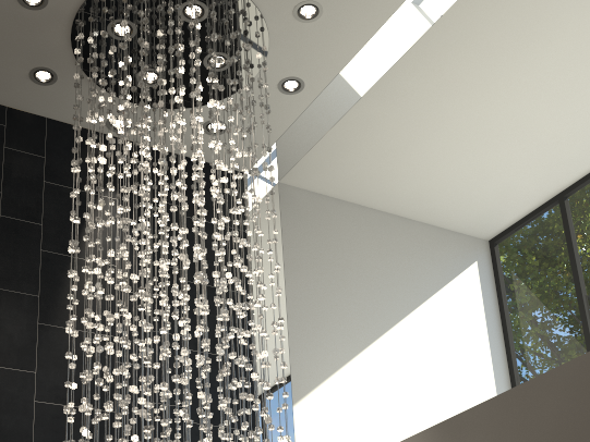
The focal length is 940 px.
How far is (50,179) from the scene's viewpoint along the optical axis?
268 inches

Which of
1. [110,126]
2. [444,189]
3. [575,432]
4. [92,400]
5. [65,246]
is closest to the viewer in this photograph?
[575,432]

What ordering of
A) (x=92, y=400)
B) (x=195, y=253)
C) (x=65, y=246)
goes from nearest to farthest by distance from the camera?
(x=195, y=253) < (x=92, y=400) < (x=65, y=246)

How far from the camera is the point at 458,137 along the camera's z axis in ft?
25.1

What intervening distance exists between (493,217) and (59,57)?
4145mm

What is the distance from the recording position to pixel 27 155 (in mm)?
6805

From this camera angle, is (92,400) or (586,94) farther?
(586,94)

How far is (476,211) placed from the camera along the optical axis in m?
8.60

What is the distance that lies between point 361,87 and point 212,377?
2.34 meters

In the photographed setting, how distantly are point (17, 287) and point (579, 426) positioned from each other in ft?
12.1

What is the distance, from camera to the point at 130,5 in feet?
20.3

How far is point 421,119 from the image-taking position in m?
7.40

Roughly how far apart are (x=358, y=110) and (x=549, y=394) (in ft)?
10.1

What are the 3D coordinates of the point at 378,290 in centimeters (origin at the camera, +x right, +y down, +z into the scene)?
(71, 59, 800)

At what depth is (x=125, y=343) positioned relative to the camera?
4.88 m

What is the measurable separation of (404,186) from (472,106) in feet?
3.61

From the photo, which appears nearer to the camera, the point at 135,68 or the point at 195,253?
the point at 195,253

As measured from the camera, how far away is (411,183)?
8.14 m

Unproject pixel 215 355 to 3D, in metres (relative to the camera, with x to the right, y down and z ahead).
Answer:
(-0.58, 0.98, 6.81)

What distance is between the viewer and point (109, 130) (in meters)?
7.23

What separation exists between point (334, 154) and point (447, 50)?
133 cm

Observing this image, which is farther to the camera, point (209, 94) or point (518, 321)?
point (518, 321)

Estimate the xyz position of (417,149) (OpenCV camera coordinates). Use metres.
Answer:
(0.96, -0.54, 7.73)
